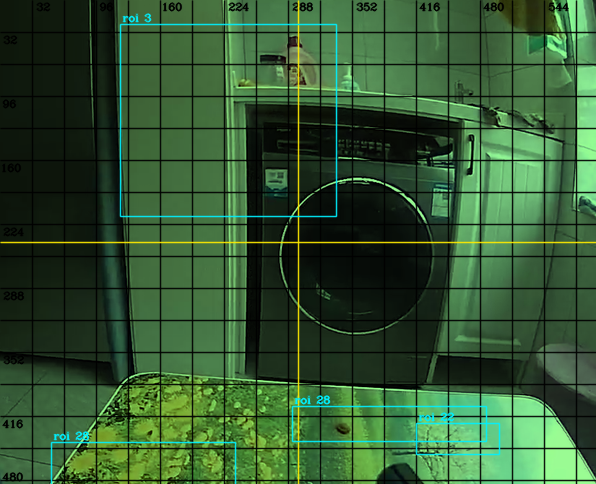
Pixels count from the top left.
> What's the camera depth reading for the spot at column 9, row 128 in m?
1.22 m.
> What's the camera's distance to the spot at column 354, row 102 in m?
1.30 m.
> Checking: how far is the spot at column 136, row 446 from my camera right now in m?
0.40 m.
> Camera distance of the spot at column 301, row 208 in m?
1.33 m.
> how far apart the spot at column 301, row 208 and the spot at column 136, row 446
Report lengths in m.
0.99 m.
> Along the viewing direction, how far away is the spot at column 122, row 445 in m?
0.39 m.
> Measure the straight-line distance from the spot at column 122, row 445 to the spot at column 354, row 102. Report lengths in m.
1.16 m.
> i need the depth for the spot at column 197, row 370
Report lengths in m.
1.35 m.
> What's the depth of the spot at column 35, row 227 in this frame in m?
1.27 m.
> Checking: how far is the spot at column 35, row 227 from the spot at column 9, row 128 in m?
0.36 m.
